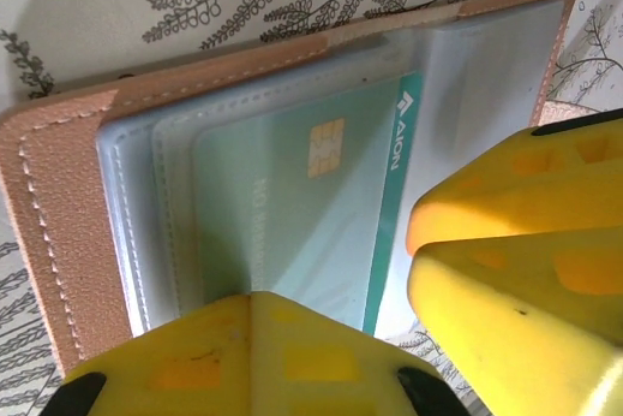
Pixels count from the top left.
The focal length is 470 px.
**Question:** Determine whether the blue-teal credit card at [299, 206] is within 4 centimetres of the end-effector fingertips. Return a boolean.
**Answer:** true

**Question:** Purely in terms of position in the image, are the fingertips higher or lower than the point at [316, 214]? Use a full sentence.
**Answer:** In the image, the fingertips appear lower than the point at [316, 214].

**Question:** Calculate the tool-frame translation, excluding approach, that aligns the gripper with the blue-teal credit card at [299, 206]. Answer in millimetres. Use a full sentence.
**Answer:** To center the blue-teal credit card at [299, 206] on the tool axis, the gripper moves 9 millimetres right and 21 millimetres up.

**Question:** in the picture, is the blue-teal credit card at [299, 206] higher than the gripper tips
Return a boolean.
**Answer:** True.

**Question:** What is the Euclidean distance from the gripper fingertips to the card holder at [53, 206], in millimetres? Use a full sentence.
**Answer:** The separation between the fingertips and the card holder at [53, 206] measures 47 millimetres.

